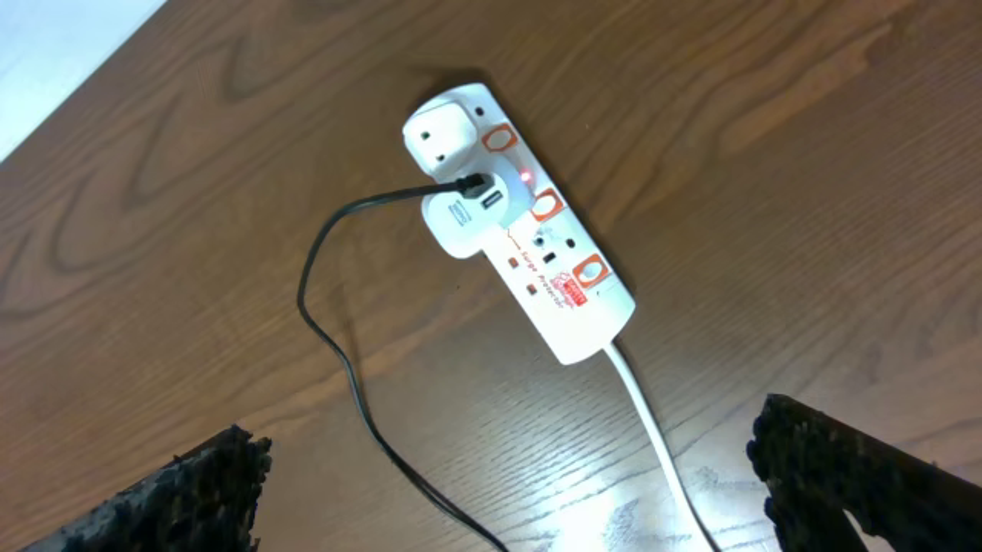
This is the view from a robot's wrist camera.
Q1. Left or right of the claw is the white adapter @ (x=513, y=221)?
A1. Right, I think.

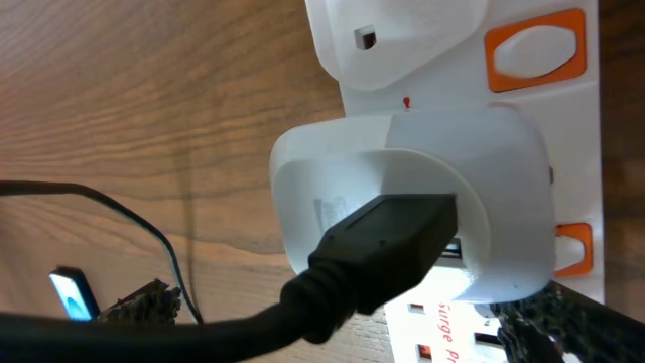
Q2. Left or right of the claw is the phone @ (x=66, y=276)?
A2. Left, I think.

